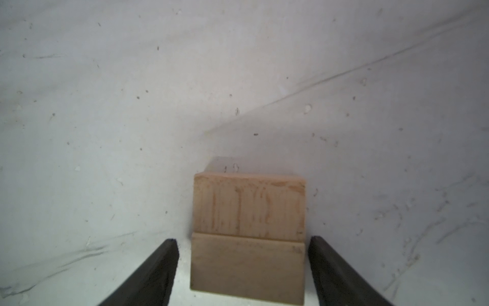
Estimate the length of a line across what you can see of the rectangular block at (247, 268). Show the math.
True size ≈ 6.0 cm
Opposite edges: (191, 263), (304, 274)
Size in the image = sqrt((304 - 191)^2 + (274 - 263)^2) = 114 px
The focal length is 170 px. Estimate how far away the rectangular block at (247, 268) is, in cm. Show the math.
Distance from the camera = focal length * true size / size in the image = 170 * 6.0 / 114 = 8.9 cm
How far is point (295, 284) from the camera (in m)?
0.087
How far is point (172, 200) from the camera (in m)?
0.111
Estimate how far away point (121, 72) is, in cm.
11.8
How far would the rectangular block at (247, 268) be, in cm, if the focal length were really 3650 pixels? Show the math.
Distance from the camera = focal length * true size / size in the image = 3650 * 6.0 / 114 = 192.1 cm
